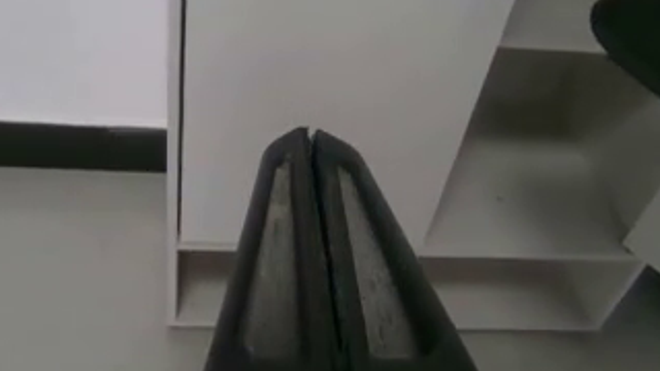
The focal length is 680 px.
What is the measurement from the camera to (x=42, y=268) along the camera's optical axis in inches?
27.41

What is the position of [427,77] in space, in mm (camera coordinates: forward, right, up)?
(516, 71, 82)

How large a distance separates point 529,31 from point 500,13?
0.362 feet

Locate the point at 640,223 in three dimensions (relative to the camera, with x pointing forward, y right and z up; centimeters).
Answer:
(68.4, 29.8, -3.7)

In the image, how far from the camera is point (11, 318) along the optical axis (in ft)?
2.148

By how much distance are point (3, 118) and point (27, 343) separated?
0.890ft

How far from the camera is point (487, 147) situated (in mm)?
771

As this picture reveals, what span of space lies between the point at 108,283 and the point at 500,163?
44.6 centimetres

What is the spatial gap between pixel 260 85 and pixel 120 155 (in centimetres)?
36.2

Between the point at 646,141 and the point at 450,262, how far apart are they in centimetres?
24.4

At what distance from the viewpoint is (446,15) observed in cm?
48.2

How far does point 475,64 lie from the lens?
51.5 cm

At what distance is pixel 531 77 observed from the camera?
820 mm

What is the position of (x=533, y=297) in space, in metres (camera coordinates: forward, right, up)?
(0.810, 0.232, -0.130)

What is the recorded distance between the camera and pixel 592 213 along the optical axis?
735mm

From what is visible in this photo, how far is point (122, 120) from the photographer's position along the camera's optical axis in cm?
77.5

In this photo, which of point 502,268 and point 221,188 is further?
point 502,268

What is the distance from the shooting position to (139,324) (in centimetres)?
68.1

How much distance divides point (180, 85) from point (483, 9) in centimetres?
22.3

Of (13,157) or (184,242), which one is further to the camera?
(13,157)

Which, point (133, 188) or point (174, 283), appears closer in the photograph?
point (174, 283)
